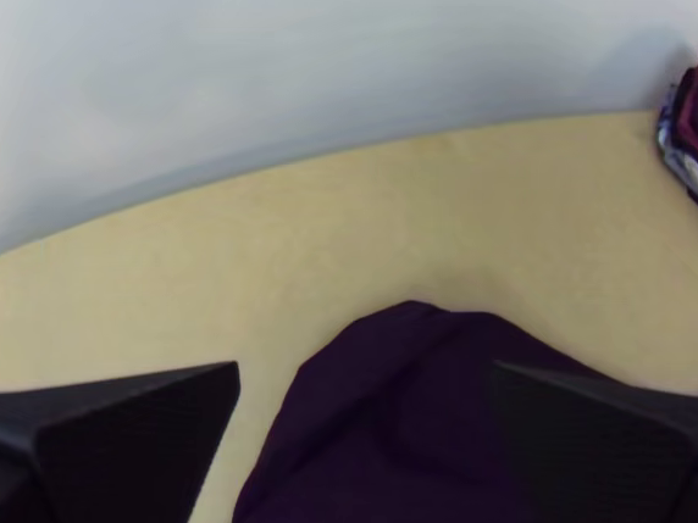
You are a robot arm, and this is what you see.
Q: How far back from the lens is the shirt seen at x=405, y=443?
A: 302 mm
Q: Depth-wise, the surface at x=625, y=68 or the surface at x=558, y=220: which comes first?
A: The surface at x=558, y=220
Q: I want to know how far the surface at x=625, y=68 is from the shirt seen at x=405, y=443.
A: 579 mm
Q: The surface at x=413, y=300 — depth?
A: 353 mm
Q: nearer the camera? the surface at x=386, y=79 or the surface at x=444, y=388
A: The surface at x=444, y=388
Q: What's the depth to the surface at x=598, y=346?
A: 338 mm
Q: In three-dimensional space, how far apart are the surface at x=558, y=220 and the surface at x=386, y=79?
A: 230 mm
